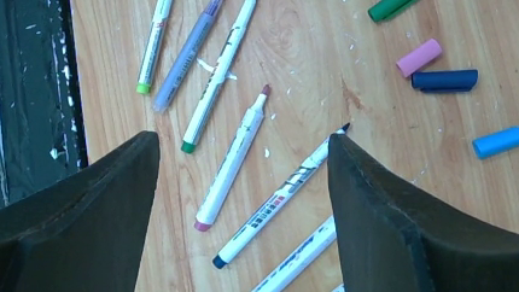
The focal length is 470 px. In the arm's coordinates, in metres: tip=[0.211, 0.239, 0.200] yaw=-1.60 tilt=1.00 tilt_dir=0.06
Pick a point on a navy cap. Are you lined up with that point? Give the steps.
Navy cap: pixel (444, 80)
Spot straight below the gripper: (288, 146)
Gap right in the picture ≈ 0.106 m
Gap up in the picture ≈ 0.043 m
Picture right, in the arm's axes = (cos(yaw), sin(yaw)) = (cos(-1.60), sin(-1.60)) = (-0.029, -1.000)
Picture up, in the arm's axes = (-sin(yaw), cos(yaw)) = (1.000, -0.029)
Move = gap right × picture right + gap up × picture up = 0.106 × (-0.029, -1.000) + 0.043 × (1.000, -0.029) = (0.040, -0.107) m
Goal = tip + move = (0.211, 0.239) + (0.040, -0.107) = (0.251, 0.132) m
Length of the move = √(0.040² + (-0.107)²) = 0.114 m
Lined up (within 0.02 m)? 0.114 ≥ 0.02, so no
